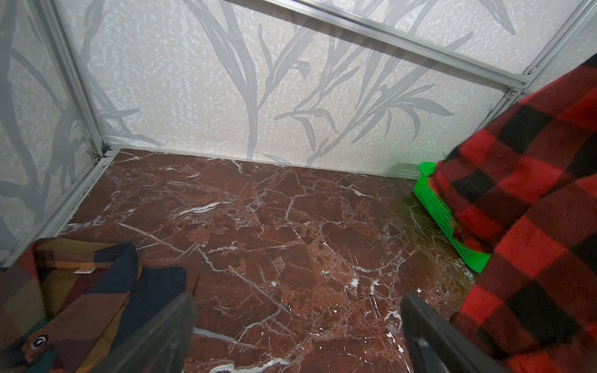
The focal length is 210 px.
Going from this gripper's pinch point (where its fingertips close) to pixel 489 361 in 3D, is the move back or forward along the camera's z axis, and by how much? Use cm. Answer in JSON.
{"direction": "back", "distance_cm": 3.6}

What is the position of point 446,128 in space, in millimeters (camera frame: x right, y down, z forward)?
(543, -194, 758)

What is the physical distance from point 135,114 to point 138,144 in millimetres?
85

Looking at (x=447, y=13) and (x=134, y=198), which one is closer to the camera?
(x=134, y=198)

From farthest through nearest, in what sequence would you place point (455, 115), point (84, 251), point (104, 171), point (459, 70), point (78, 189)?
point (455, 115) > point (459, 70) > point (104, 171) > point (78, 189) > point (84, 251)

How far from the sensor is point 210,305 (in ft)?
1.13

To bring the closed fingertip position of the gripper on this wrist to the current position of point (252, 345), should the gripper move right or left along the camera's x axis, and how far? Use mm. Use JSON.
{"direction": "left", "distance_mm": 69}

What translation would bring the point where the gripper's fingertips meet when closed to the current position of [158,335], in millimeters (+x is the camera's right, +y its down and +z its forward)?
(-47, -3, -22)

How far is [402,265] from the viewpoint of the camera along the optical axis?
1.677ft

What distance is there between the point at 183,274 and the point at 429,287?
0.52 metres

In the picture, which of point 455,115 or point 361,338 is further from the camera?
point 455,115

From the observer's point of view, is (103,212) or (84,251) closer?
(84,251)

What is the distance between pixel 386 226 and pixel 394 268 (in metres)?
0.13

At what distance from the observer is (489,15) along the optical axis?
1.788 ft

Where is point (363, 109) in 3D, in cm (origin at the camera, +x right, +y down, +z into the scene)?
(20.8, -22.3, 65.3)

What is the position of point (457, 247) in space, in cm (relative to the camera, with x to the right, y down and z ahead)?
(45.1, 16.3, 58.8)

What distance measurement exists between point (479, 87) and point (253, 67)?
0.71m

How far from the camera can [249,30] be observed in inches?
18.67

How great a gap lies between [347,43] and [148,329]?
621mm

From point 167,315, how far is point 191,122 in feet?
1.96

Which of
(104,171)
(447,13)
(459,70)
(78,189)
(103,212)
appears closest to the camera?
(103,212)

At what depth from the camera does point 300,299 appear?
0.39m

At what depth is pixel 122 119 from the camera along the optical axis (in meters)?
0.54

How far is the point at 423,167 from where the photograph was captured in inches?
28.55

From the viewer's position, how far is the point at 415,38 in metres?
0.52

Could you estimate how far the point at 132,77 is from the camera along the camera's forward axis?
489mm

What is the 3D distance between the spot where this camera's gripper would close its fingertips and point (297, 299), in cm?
32.8
